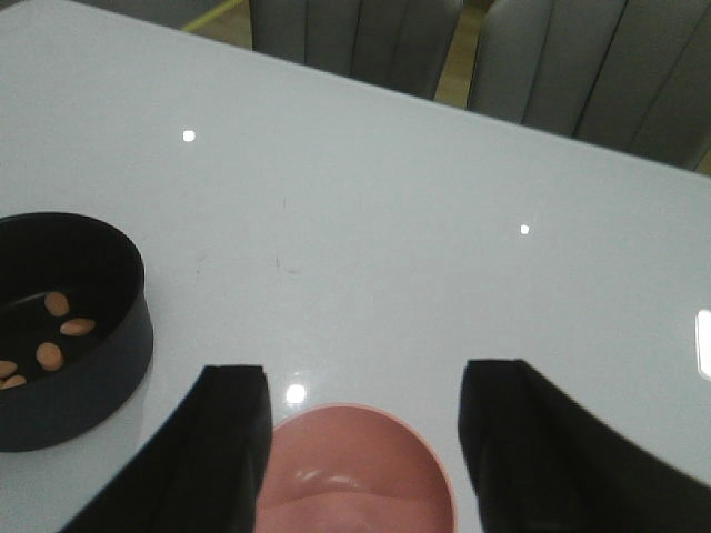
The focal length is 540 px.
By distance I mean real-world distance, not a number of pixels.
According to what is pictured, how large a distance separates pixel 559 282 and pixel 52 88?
0.725 metres

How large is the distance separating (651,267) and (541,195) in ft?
0.494

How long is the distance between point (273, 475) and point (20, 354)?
0.761 feet

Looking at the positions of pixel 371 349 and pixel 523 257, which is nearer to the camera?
pixel 371 349

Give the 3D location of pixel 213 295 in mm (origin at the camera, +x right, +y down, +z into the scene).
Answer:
(-139, 39, 520)

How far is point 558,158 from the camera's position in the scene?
746 millimetres

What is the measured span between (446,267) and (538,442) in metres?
0.496

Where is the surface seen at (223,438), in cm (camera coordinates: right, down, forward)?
(-2.1, 2.8, 8.5)

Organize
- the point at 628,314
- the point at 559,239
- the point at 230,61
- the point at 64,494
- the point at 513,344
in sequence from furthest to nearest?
the point at 230,61
the point at 559,239
the point at 628,314
the point at 513,344
the point at 64,494

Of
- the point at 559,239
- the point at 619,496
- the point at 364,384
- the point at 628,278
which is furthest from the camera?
the point at 559,239

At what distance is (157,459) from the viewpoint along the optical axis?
80 millimetres

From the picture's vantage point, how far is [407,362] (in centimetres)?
48.1

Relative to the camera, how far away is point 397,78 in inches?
41.19

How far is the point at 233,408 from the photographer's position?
9.3 cm

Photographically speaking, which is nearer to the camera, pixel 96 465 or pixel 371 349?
pixel 96 465

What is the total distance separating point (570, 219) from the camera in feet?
2.132

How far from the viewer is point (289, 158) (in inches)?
27.62

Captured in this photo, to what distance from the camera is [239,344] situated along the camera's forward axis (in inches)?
18.93

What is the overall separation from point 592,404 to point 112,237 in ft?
1.399

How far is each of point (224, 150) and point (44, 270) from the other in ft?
0.956

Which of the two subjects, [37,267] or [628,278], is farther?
[628,278]

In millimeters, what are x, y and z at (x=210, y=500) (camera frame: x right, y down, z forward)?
(-20, 32, 72)

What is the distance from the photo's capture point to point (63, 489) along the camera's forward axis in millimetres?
378
